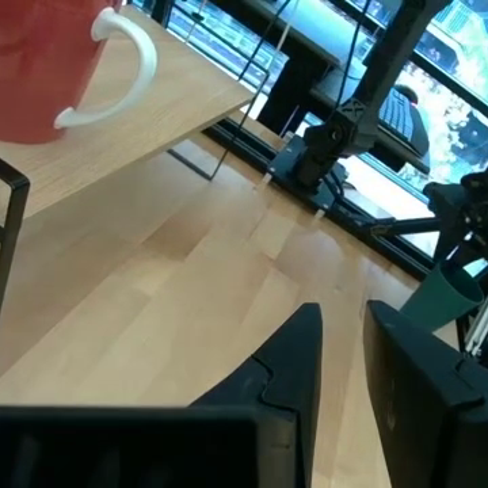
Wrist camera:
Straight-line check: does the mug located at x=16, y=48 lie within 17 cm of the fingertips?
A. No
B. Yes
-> A. No
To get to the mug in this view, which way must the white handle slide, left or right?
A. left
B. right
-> A. left
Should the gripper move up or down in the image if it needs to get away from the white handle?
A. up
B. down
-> B. down
